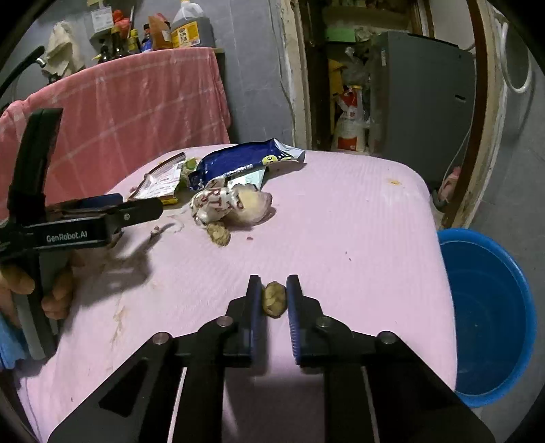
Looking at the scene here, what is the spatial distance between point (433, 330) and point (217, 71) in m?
0.72

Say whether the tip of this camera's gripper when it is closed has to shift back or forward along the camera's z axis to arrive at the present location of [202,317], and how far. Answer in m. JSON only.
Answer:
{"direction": "back", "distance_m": 0.022}

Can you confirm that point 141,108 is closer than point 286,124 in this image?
Yes

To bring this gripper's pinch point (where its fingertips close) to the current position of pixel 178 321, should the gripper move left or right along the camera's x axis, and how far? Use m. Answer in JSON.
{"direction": "left", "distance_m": 0.054}

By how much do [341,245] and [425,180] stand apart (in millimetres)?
1138

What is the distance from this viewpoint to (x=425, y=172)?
0.87 meters

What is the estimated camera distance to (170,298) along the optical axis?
0.12 metres

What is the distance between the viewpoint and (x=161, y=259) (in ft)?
0.46

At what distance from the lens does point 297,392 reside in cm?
7.4

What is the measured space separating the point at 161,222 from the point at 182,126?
0.38 m

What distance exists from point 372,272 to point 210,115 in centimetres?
59.2

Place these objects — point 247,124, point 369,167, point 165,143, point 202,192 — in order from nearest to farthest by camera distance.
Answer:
point 202,192, point 369,167, point 165,143, point 247,124

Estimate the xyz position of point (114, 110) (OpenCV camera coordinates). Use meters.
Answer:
(-0.294, -0.221, 0.265)

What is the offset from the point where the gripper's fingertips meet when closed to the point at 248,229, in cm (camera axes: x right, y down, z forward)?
(-1.9, -3.5, 3.9)

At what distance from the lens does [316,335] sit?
72 mm

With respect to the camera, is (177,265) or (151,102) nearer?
(177,265)

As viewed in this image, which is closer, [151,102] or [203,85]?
[151,102]

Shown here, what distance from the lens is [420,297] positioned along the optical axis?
0.322 ft

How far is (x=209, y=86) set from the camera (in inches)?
19.23

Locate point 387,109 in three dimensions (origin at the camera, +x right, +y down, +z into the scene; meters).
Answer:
(0.557, -0.559, 0.769)

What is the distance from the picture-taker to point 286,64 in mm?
504

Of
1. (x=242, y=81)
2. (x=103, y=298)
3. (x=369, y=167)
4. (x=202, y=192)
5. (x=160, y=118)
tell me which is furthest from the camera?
(x=242, y=81)

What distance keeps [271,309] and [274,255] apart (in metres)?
0.04

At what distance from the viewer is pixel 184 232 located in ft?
0.55

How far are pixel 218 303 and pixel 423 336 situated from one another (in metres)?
0.12

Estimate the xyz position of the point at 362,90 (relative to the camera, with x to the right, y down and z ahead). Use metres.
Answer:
(0.676, -1.000, 1.183)

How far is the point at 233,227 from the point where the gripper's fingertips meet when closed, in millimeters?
64
